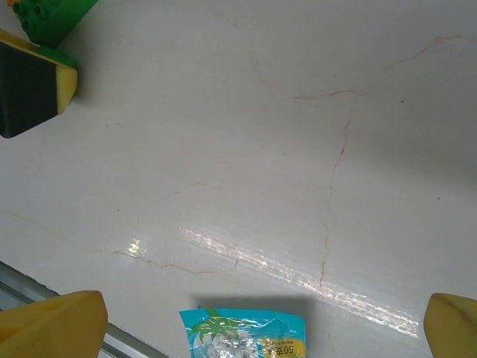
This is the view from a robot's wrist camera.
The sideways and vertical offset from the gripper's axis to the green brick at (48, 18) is 16 cm to the left and 8 cm up.
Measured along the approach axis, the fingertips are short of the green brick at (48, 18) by 20 cm.
